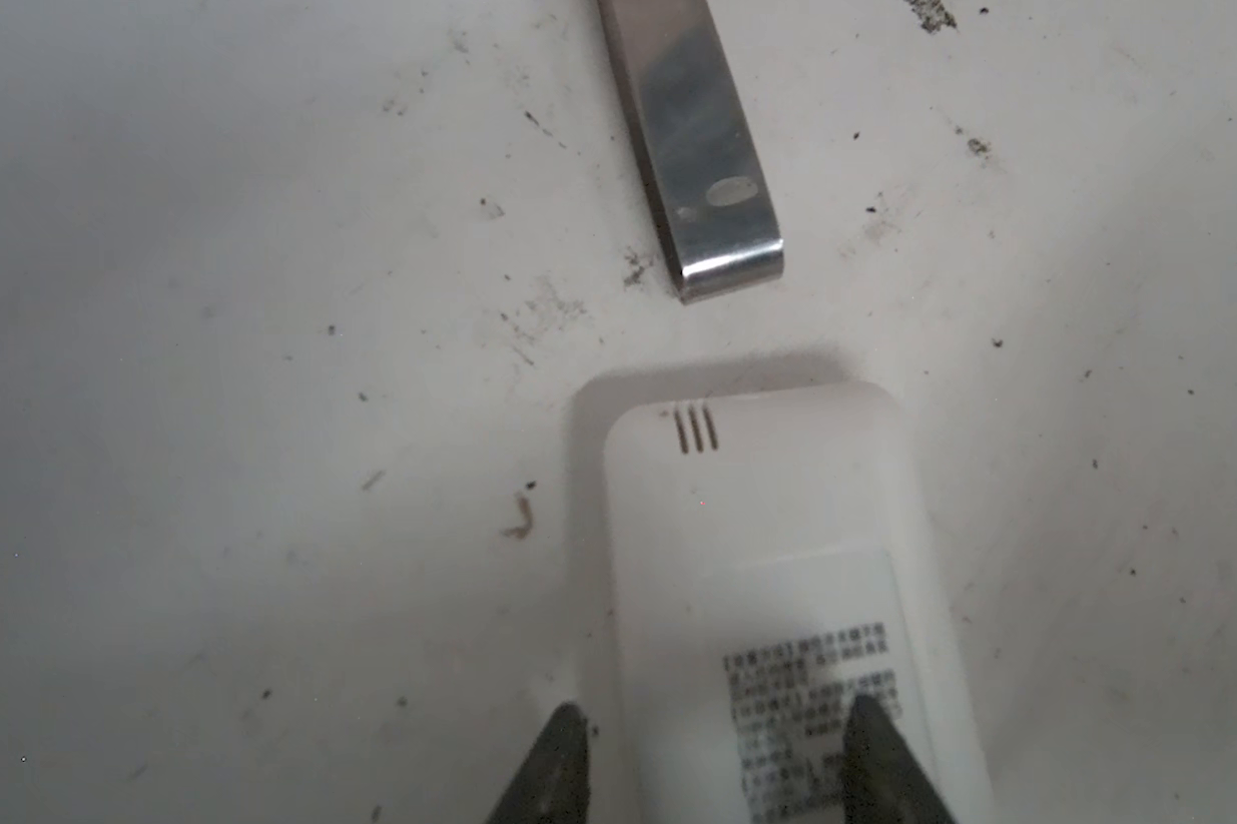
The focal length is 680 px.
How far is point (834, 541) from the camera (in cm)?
10.6
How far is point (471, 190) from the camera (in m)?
0.128
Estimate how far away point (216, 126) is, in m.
0.123
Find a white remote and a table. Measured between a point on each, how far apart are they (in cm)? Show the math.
White remote: pixel (771, 592), depth ~ 10.2 cm
Table: pixel (167, 278), depth ~ 11.3 cm
Difference in the image plane ~ 11.0 cm
Depth difference = 11.3 - 10.2 = 1.1 cm
Distance = sqrt(difference in the image plane**2 + depth difference**2) = sqrt(11.0**2 + 1.1**2) = 11.1 cm
